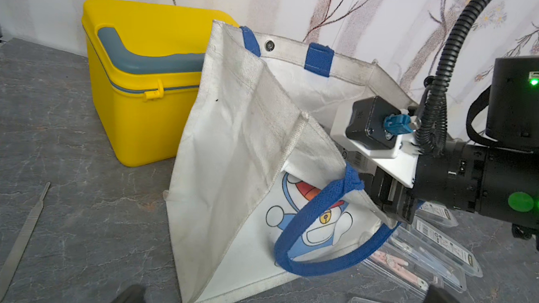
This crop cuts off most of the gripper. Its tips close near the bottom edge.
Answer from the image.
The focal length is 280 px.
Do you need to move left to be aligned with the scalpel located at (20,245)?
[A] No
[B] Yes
[B] Yes
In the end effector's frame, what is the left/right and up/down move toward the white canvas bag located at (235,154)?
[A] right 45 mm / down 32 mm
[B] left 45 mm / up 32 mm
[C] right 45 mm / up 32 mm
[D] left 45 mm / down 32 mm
[D] left 45 mm / down 32 mm
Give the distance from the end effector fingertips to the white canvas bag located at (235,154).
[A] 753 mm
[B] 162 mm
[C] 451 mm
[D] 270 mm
[B] 162 mm
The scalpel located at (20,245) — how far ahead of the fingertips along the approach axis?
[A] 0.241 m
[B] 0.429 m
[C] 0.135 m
[C] 0.135 m
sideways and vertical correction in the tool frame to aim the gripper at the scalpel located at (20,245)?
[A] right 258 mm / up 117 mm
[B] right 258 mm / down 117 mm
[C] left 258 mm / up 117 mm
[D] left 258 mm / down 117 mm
[D] left 258 mm / down 117 mm
